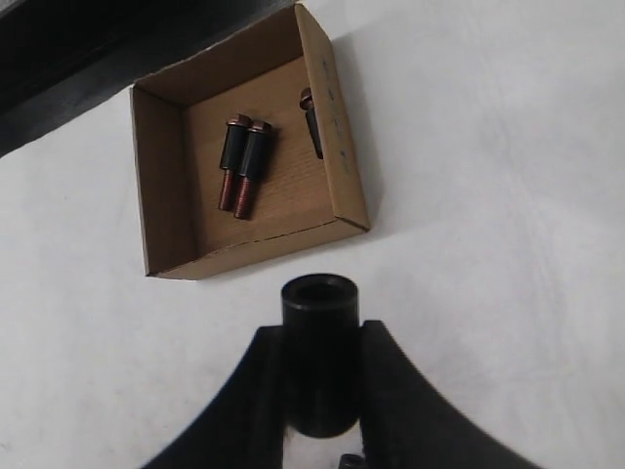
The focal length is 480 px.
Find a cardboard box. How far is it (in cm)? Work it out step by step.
Pixel: (255, 73)
Edges: (214, 46), (261, 260)
Size in the image = sqrt((261 - 214)**2 + (260 - 46)**2) = 219 px
Physical size ~ 15.3 cm
Distance = focal length * physical size / size in the image = 480 * 15.3 / 219 = 33.5 cm
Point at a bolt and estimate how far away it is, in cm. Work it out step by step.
Pixel: (235, 142)
Edges: (219, 208), (241, 115)
Size in the image = sqrt((241 - 219)**2 + (208 - 115)**2) = 96 px
Physical size ~ 6.9 cm
Distance = focal length * physical size / size in the image = 480 * 6.9 / 96 = 34.5 cm
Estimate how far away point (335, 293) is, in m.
0.109
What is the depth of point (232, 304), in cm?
34.3
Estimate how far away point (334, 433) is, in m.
0.107
